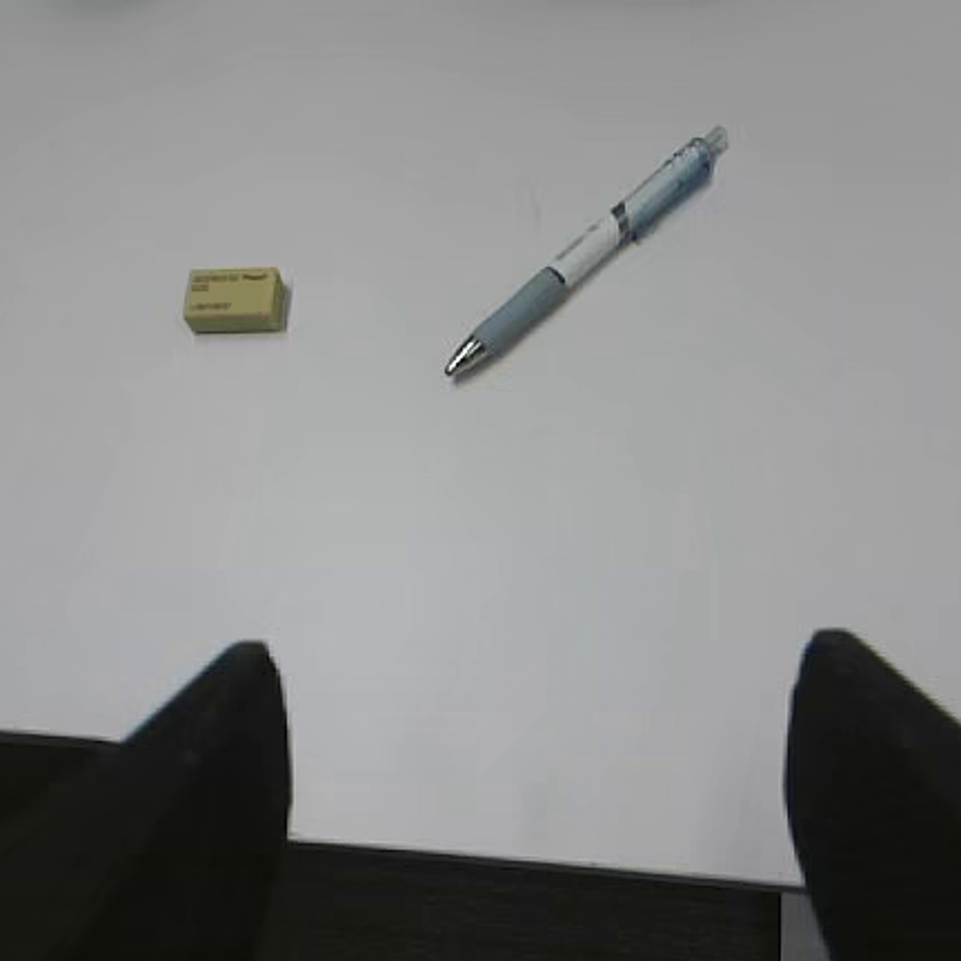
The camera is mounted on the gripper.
Q1. Estimate the actual length of the eraser near (239, 299).
A1. About 3.5 centimeters

Q2. Hey, how wide's the eraser near (239, 299)?
A2. About 2.3 centimeters

Q3. What depth would a depth sensor at the camera report for the pen near (688, 167)?
A3. About 40.4 centimeters

